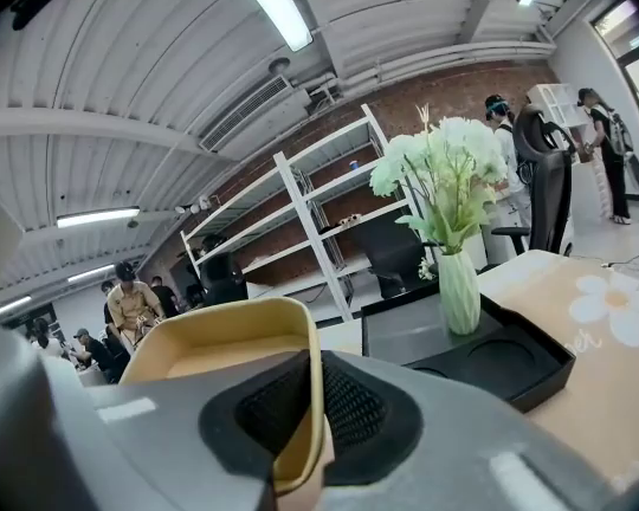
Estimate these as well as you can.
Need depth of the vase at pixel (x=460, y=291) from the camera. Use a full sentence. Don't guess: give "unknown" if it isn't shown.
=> The camera depth at the vase at pixel (x=460, y=291) is 196 mm.
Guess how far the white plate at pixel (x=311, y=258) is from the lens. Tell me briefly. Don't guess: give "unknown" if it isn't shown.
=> unknown
